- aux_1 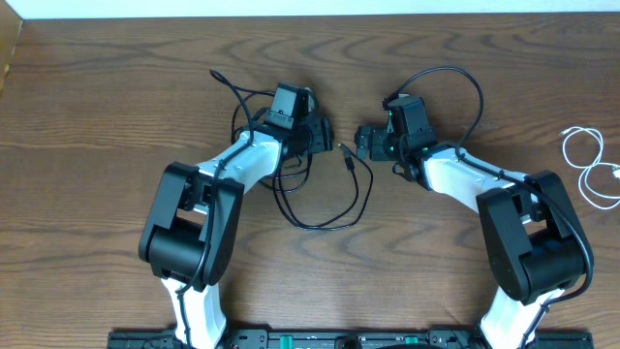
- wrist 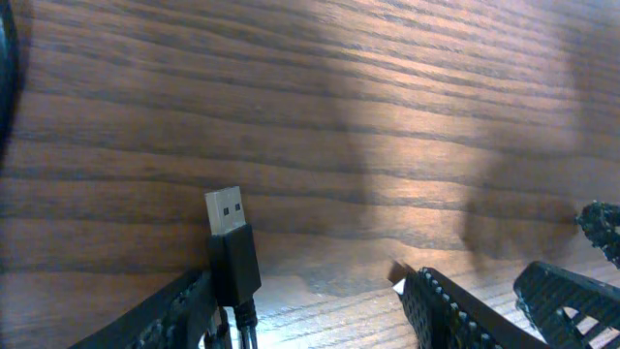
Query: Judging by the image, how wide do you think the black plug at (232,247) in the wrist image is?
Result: around 1.3cm
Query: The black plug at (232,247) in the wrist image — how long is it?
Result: around 3.4cm
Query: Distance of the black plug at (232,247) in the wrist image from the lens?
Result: around 9.1cm
